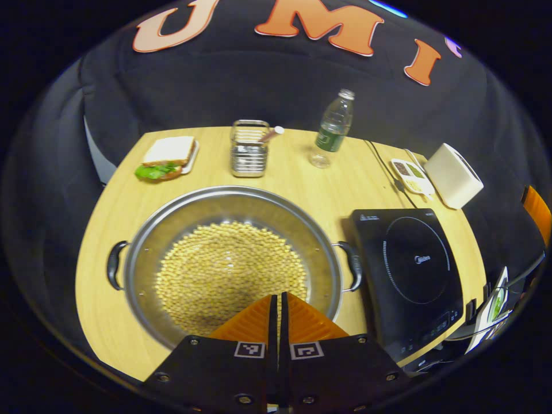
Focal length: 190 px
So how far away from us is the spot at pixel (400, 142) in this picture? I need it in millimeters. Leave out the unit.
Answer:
609
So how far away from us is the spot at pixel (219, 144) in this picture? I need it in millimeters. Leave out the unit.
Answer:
460
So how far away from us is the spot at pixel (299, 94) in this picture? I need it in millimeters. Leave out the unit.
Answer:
462
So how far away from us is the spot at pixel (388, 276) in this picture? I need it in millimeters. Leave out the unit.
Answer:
225
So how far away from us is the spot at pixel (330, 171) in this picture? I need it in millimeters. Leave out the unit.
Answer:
432
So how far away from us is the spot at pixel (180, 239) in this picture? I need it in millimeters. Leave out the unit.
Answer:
258
